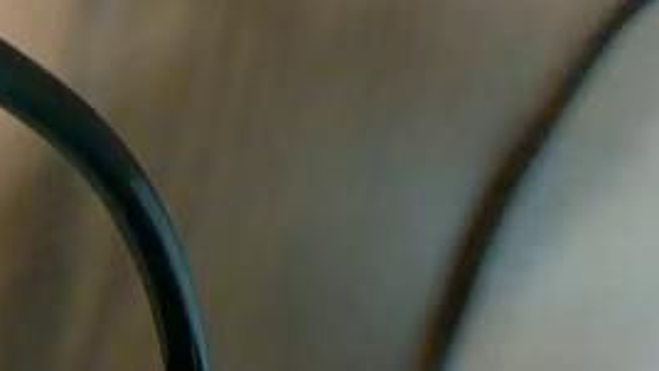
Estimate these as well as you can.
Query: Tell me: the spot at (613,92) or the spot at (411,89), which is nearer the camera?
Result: the spot at (411,89)
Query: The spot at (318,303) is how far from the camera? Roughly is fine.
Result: 152 millimeters
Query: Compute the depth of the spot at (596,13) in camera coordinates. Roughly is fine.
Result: 183 millimeters
